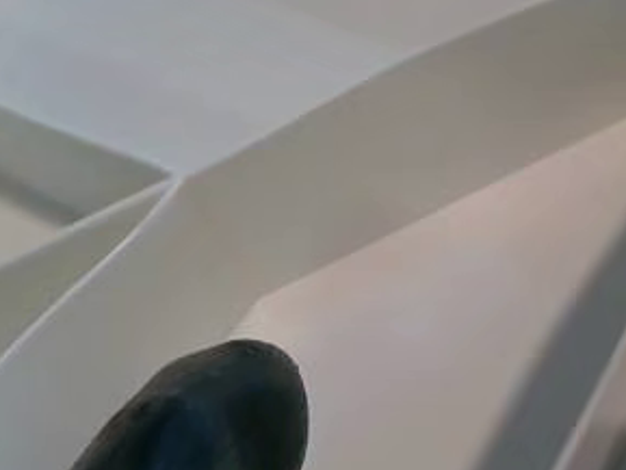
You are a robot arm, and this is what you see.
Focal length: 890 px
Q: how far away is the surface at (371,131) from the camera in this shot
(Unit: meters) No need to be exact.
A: 0.15m
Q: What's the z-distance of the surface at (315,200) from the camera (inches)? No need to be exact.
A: 6in
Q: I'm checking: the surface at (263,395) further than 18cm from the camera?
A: no
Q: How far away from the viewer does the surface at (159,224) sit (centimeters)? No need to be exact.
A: 14cm
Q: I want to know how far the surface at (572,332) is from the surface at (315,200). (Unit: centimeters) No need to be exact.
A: 5cm
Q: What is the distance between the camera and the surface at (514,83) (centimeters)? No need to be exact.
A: 16cm
